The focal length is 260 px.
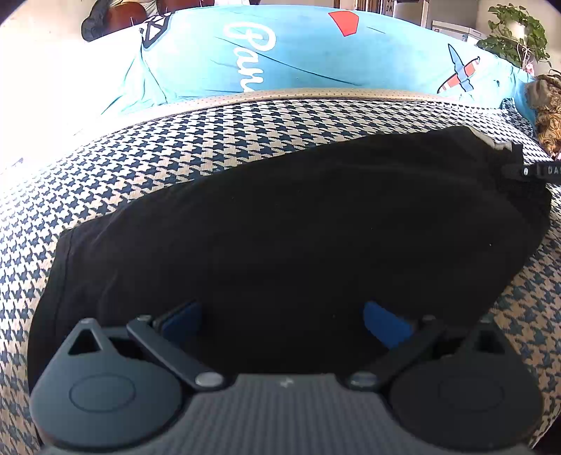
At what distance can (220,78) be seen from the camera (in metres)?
0.337

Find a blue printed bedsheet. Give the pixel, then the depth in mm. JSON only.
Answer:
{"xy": [315, 59], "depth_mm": 351}

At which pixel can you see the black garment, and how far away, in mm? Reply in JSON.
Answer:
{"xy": [280, 223], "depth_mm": 178}

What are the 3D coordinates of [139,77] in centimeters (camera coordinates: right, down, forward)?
(-22.7, -25.4, 29.8)

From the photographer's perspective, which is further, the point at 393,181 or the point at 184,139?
the point at 184,139

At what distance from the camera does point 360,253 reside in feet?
0.533

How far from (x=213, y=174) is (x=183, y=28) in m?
0.296

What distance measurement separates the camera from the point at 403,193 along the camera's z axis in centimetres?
18.7

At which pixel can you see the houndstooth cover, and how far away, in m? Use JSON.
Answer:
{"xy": [210, 139], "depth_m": 0.268}

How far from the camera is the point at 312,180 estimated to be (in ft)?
0.658

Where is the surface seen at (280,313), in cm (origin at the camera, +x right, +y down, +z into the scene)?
(-0.3, 4.0, 14.0)

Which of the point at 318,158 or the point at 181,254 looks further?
the point at 318,158

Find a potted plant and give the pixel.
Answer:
(515,38)

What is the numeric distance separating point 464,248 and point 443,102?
420 mm

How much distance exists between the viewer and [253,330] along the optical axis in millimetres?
134

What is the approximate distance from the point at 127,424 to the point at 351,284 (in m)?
0.135

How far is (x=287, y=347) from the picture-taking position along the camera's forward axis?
129mm

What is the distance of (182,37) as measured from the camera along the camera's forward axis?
284mm

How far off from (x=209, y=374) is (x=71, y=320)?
0.460 feet

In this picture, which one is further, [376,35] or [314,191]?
[376,35]

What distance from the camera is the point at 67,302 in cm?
13.3
